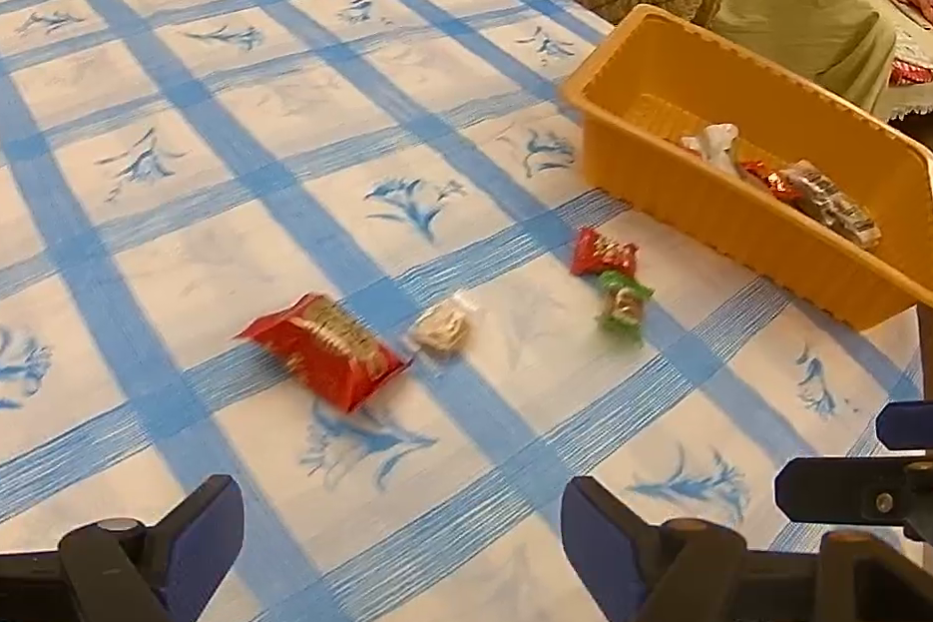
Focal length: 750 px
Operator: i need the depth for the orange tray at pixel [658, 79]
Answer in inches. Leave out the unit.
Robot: 21.6
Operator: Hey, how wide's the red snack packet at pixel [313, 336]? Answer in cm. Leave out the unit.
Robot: 3.6
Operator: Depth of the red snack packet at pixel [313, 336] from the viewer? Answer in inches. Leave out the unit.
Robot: 12.2
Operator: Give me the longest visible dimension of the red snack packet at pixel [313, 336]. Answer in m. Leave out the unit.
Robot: 0.053
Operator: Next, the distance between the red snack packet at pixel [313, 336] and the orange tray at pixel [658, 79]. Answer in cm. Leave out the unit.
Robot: 38.9
